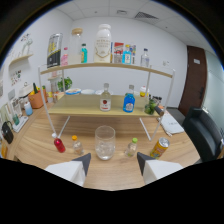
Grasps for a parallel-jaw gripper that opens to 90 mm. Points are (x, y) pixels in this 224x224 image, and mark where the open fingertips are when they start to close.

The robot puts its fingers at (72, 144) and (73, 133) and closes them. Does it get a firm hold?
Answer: No

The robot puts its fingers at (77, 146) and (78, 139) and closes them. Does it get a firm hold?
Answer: Yes

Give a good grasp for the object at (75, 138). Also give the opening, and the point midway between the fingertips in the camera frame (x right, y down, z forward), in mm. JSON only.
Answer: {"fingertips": [[73, 148], [78, 137]], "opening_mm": 54, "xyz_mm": [-133, 113, 293]}

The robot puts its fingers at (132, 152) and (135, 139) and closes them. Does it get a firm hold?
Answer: Yes

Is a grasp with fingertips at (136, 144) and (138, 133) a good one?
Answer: No

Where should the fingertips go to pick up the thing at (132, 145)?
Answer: [[127, 140], [136, 152]]

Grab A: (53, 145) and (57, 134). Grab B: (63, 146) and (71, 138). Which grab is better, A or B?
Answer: A

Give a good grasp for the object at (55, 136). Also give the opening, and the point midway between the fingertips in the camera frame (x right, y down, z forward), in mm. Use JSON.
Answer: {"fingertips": [[52, 142], [60, 137]], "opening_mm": 42, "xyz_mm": [-222, 110, 285]}

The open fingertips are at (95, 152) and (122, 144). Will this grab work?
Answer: No

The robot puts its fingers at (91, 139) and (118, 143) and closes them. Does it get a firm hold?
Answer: Yes

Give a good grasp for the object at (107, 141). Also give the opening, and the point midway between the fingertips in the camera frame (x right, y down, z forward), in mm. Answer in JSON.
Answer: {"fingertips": [[92, 138], [118, 139]], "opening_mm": 83, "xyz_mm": [-22, 86, 273]}

